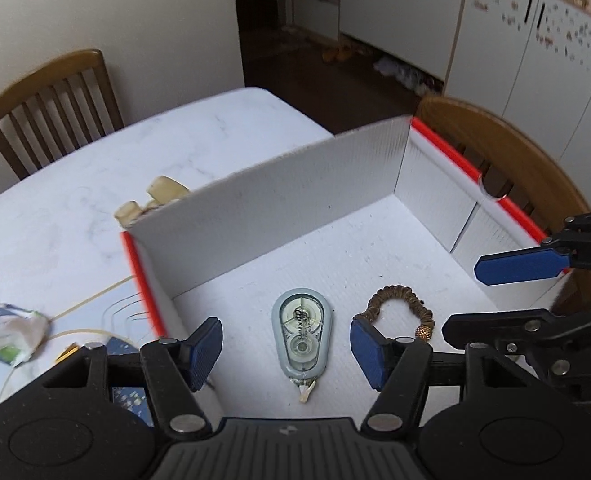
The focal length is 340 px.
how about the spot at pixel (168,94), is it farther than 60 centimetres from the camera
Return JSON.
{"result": true}
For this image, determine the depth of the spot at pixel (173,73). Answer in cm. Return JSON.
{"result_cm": 109.3}
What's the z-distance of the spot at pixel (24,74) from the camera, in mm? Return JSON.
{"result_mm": 722}
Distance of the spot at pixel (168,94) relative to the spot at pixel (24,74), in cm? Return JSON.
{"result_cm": 57.5}
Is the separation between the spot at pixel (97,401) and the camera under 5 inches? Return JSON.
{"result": true}
